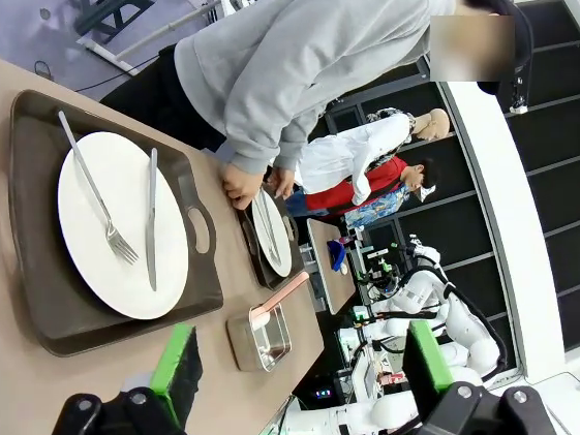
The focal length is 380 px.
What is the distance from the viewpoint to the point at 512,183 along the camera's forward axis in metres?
3.96

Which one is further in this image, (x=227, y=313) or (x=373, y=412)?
(x=373, y=412)

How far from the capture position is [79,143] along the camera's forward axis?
402mm

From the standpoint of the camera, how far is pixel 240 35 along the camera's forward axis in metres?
0.70

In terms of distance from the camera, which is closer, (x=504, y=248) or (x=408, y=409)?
(x=408, y=409)

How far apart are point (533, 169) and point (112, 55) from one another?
4473mm

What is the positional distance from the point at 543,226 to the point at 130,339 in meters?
4.66

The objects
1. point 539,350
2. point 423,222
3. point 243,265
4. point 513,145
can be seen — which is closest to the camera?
point 243,265

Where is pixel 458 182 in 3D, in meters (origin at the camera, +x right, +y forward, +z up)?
(2.147, 4.463, 0.458)

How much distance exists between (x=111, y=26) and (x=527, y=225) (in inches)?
177.52

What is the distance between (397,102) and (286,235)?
4.23 m

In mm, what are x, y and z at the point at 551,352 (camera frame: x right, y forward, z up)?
(3125, 3518, -1604)

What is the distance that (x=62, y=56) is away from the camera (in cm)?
151.8

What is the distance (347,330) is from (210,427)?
175.6 centimetres

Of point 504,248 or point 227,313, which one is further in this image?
point 504,248

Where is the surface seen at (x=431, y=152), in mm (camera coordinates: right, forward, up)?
(1838, 4613, 856)

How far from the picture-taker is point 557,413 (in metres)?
2.61

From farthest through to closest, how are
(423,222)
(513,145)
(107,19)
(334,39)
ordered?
1. (423,222)
2. (513,145)
3. (107,19)
4. (334,39)

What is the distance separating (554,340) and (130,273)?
4758mm

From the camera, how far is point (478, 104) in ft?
13.73

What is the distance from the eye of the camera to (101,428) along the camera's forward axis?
84mm

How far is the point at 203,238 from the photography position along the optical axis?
691 millimetres

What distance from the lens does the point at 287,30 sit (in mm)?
618
